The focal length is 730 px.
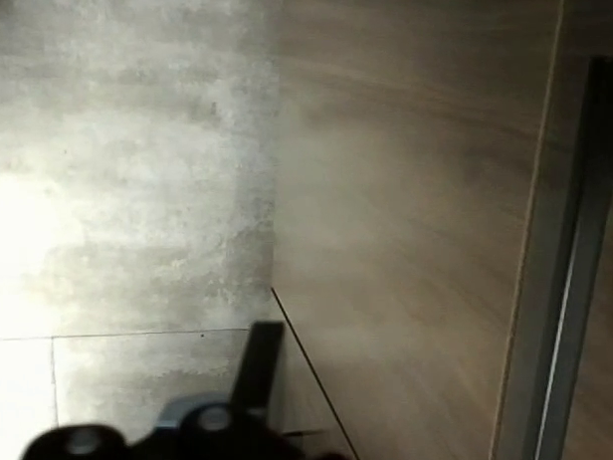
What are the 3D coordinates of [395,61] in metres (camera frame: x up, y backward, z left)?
(0.106, -0.465, -0.056)

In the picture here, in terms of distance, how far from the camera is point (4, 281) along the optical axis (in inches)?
36.15

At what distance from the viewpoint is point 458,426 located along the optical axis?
368 millimetres

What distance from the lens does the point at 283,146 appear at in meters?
0.83

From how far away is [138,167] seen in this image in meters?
0.92

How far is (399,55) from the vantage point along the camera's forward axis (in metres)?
0.46

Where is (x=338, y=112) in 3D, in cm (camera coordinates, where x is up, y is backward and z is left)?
(9.4, -59.2, -2.6)

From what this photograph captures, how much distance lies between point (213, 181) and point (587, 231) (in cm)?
75.9

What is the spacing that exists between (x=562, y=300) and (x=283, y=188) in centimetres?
61.7

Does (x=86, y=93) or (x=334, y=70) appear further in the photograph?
(x=86, y=93)

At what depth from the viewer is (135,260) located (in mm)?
948

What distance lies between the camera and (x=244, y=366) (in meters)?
0.14

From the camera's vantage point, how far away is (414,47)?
1.414 feet

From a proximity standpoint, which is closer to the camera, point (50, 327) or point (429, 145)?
point (429, 145)

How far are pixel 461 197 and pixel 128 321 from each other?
2.259ft

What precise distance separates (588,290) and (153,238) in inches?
30.61

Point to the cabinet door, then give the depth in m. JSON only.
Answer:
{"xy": [418, 182], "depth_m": 0.425}

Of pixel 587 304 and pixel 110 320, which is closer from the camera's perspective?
pixel 587 304
